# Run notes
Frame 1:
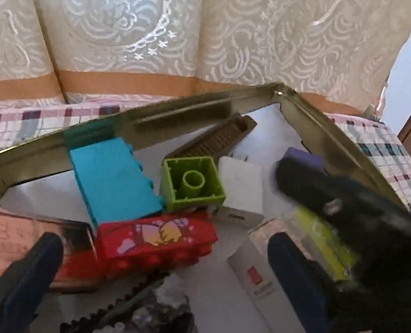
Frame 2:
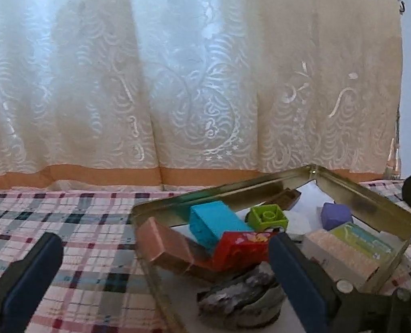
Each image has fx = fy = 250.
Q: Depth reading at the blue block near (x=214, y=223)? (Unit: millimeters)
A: 234 mm.
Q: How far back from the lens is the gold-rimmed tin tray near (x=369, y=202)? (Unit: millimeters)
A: 281 mm.
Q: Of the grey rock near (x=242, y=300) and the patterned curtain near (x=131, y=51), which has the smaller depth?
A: The grey rock.
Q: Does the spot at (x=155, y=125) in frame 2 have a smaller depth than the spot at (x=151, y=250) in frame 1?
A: No.
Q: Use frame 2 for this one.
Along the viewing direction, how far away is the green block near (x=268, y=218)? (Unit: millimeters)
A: 236 mm.
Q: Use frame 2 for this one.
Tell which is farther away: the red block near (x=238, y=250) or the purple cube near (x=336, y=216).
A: The purple cube.
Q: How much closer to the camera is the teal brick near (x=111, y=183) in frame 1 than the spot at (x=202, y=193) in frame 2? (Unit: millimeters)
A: 139 mm.
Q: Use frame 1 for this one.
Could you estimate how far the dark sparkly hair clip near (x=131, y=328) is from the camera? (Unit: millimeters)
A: 93 mm.
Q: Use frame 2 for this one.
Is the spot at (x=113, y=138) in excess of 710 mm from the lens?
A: No.
